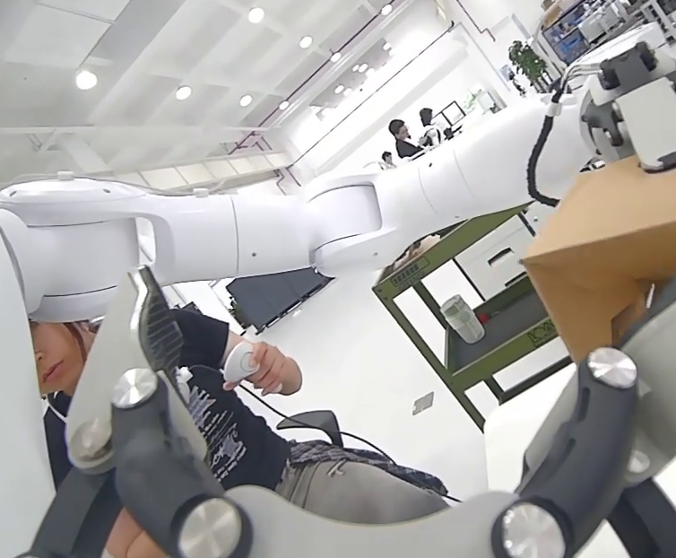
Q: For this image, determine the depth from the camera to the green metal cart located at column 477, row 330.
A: 1.31 meters
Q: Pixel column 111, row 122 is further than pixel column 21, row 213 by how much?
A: 4.79 meters
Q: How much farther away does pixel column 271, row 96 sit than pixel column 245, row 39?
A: 0.91 meters
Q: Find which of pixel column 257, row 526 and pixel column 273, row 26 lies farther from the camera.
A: Pixel column 273, row 26
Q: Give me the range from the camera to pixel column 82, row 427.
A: 0.09 meters
